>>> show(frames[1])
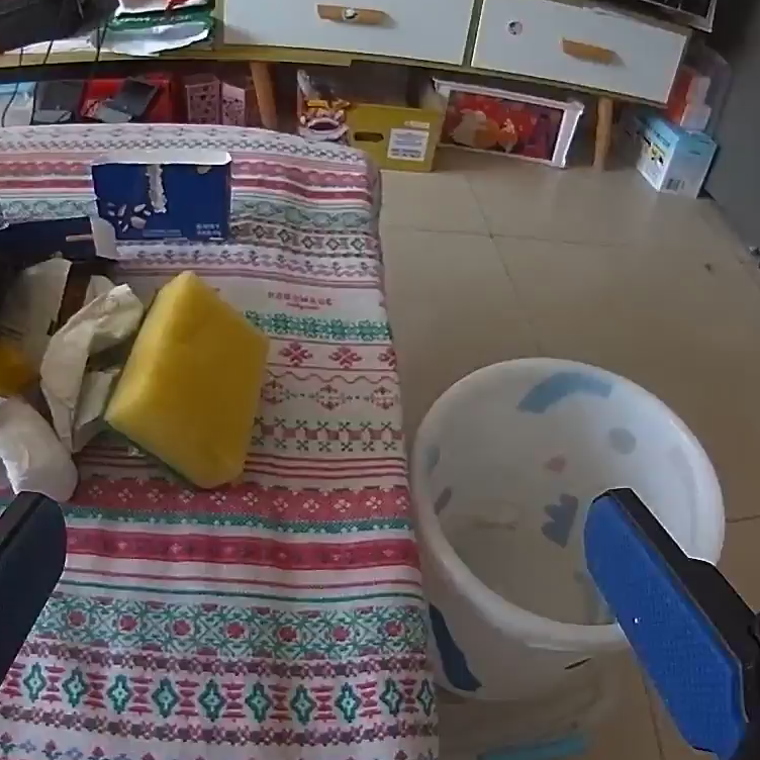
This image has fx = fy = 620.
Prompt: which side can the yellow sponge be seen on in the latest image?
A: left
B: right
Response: A

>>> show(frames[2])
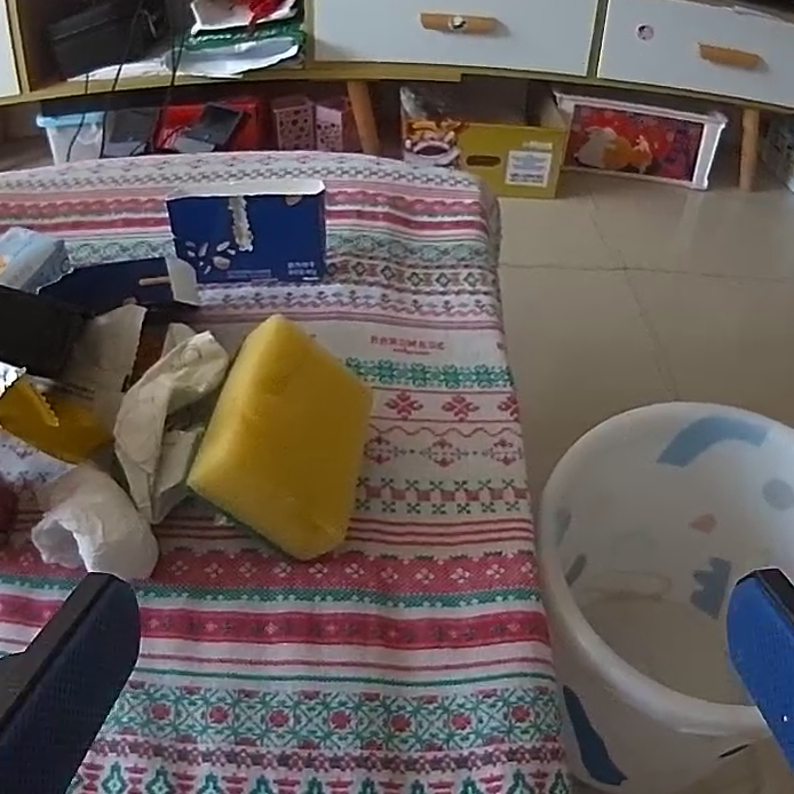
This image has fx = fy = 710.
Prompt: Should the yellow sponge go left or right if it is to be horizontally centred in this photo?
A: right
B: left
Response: A

